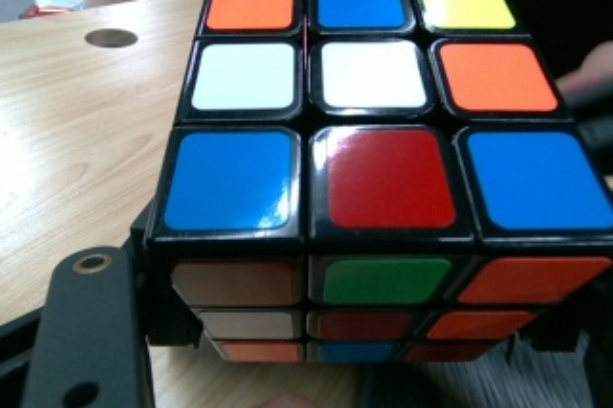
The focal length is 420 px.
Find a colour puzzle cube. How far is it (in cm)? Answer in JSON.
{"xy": [385, 217], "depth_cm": 6.0}
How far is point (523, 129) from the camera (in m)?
0.07
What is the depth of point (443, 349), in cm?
10.3
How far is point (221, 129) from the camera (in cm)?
6.9
